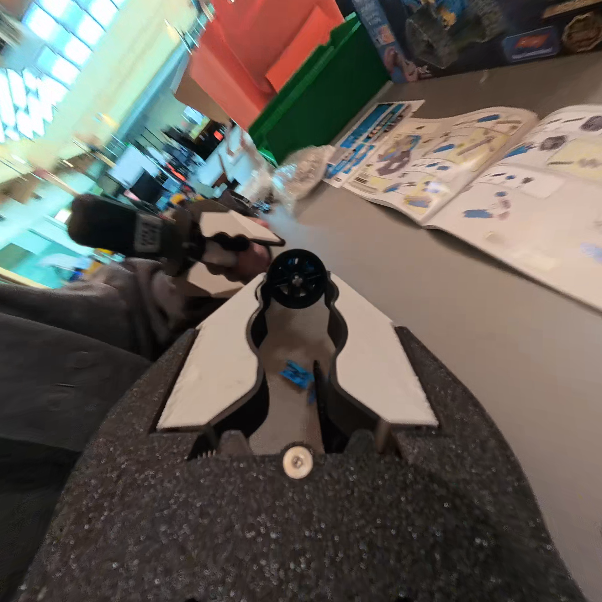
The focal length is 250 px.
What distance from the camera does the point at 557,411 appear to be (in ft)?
0.433

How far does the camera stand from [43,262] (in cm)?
302.9

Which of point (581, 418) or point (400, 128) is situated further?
point (400, 128)

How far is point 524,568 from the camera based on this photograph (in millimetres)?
39

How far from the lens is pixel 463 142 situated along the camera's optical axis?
250 mm

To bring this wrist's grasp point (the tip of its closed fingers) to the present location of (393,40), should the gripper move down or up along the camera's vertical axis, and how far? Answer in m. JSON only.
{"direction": "up", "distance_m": 0.374}

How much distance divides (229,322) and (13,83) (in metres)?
6.504

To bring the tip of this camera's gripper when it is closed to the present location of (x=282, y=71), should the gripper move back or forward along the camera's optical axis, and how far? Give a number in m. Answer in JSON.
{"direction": "forward", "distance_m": 0.436}

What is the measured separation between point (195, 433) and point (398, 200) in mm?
282

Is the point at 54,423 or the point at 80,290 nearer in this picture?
the point at 54,423

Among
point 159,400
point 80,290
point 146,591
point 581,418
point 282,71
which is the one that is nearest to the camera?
point 146,591

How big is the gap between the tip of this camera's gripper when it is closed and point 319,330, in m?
0.127

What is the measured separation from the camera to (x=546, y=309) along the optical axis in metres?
0.156

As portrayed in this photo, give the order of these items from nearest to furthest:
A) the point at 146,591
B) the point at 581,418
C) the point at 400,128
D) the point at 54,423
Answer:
the point at 146,591
the point at 581,418
the point at 54,423
the point at 400,128

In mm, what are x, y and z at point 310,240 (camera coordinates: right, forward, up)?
(14, 371, 88)

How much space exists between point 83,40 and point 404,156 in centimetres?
656.0

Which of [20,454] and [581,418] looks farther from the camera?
[20,454]

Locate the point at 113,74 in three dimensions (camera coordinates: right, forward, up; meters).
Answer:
(-3.271, 4.395, 3.947)

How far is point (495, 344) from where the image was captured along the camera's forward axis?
6.43 inches

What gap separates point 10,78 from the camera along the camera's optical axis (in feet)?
12.087

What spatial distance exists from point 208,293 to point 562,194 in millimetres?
284

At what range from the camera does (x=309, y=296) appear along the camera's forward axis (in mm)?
124

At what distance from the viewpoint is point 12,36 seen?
114.23 inches

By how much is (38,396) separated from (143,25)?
6581 mm

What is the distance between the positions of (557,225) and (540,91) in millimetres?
175

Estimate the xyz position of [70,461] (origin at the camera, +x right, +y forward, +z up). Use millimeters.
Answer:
(-248, 271, -172)

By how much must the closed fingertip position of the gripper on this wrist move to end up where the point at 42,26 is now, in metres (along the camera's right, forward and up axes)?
(-3.668, 3.436, 3.890)
